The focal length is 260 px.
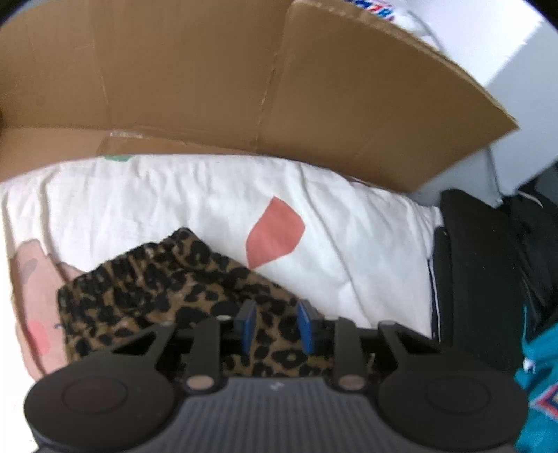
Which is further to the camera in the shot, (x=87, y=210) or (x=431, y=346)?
(x=87, y=210)

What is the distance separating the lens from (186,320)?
0.550 feet

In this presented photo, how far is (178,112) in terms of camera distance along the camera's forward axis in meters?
0.237

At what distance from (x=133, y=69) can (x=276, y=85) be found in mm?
138

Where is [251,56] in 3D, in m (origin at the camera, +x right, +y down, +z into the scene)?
(-0.022, -0.144, 0.168)

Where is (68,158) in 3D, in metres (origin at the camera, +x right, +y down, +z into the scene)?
(-0.259, -0.100, 0.231)

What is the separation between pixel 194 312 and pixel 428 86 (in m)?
0.254

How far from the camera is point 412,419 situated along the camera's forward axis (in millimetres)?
40

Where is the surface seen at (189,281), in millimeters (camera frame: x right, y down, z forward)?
(-66, 31, 183)

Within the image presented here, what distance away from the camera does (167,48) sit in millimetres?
159

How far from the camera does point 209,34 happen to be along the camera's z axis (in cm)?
14.8

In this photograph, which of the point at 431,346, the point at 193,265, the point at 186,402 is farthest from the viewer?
the point at 193,265

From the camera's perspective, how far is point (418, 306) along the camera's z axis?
0.831 feet

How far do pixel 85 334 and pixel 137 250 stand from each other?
82 mm

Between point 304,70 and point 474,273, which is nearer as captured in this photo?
point 304,70

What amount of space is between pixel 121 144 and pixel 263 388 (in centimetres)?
31.3

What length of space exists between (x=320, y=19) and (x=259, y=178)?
172 mm

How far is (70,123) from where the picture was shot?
237 millimetres

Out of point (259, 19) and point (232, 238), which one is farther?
point (232, 238)

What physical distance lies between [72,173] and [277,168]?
23.4cm

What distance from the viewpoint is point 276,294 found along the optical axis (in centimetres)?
20.7

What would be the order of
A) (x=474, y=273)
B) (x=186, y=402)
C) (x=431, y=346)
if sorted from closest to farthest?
1. (x=186, y=402)
2. (x=431, y=346)
3. (x=474, y=273)

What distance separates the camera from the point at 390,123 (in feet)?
0.713
